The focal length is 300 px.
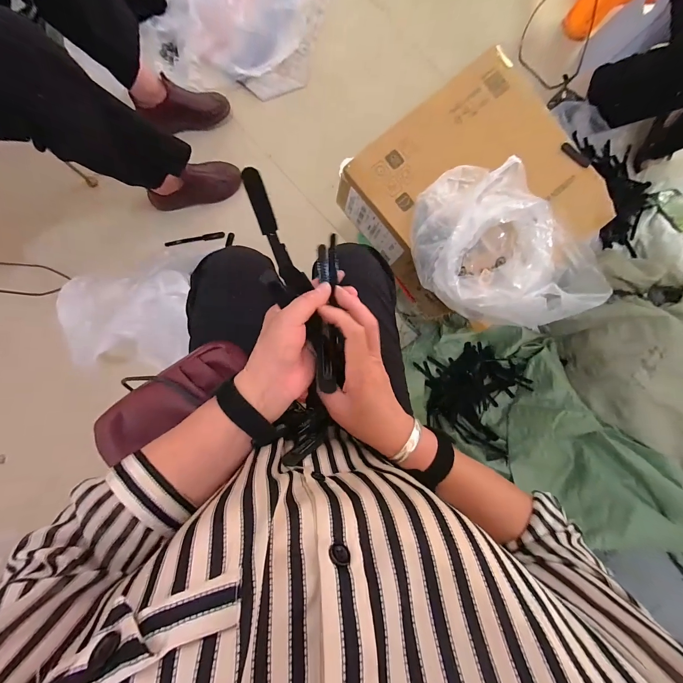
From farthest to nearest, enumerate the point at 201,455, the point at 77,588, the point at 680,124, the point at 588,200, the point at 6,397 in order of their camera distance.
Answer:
the point at 680,124 > the point at 6,397 > the point at 588,200 > the point at 201,455 > the point at 77,588

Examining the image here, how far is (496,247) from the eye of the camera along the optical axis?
21.71 inches

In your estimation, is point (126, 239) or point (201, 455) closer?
point (201, 455)

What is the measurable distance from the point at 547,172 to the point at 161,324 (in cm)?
77.3

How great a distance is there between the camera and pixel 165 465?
244 millimetres

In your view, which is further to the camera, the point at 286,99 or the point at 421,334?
the point at 286,99

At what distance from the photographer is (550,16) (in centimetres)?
97.1

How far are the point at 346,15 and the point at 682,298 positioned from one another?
1236 mm

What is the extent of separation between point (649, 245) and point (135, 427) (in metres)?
1.198

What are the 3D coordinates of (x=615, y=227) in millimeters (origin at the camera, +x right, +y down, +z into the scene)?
(731, -304, 811)

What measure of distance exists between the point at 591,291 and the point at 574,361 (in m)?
0.343

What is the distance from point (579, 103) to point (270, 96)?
87.1 centimetres

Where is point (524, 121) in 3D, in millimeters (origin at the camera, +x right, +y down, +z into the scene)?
(330, -397, 547)

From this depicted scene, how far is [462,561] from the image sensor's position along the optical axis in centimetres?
21.2

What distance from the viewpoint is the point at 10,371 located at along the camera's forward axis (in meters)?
0.716

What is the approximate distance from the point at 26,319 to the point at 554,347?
1.268 meters

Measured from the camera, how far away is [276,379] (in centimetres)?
27.2

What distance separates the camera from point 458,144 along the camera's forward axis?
54.3 cm

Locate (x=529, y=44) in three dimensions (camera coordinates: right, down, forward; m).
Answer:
(0.642, -1.016, 1.039)

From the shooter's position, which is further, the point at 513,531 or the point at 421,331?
the point at 421,331

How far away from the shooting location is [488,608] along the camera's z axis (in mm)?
195

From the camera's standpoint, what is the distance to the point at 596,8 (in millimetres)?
897

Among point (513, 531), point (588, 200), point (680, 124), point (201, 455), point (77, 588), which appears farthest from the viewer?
point (680, 124)
